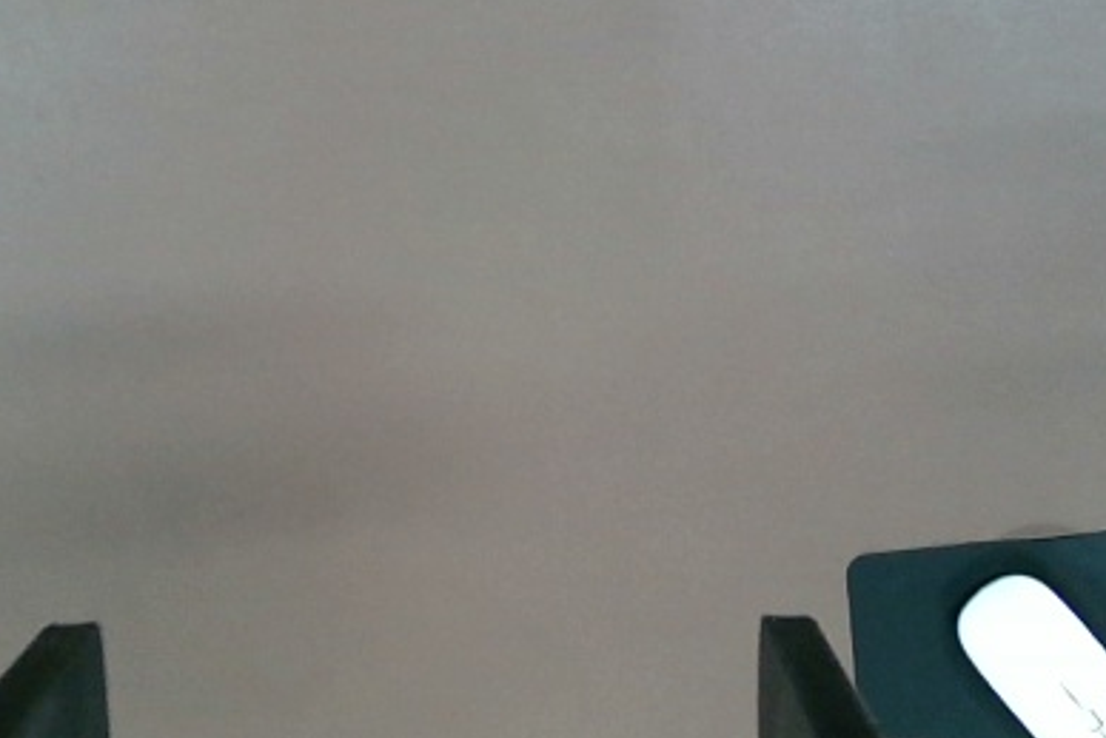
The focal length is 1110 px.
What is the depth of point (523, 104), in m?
0.556
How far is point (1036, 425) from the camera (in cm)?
57.2
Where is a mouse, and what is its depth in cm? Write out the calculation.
Location: (1027, 645)
Edge pixels: (1006, 701), (1087, 630)
Size in pixels = √((1087 - 1006)² + (701 - 630)²) = 108 px
Actual size ≈ 5.6 cm
Depth = focal length · actual size / size in pixels = 1110 · 5.6 / 108 = 57.6 cm
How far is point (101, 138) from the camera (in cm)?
56.2
